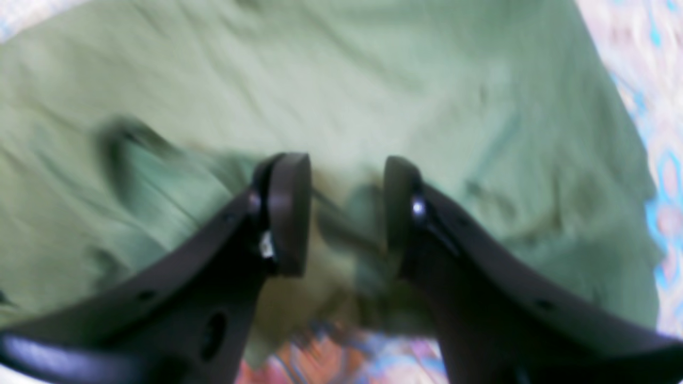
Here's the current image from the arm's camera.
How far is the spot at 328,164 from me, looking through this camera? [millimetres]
about 190 mm

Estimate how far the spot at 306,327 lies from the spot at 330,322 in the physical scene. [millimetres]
about 16 mm

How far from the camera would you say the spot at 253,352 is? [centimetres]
about 19.2 cm

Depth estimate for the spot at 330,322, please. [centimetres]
about 18.3 cm

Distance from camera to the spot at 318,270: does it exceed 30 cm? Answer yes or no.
no

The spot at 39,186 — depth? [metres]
about 0.252 m

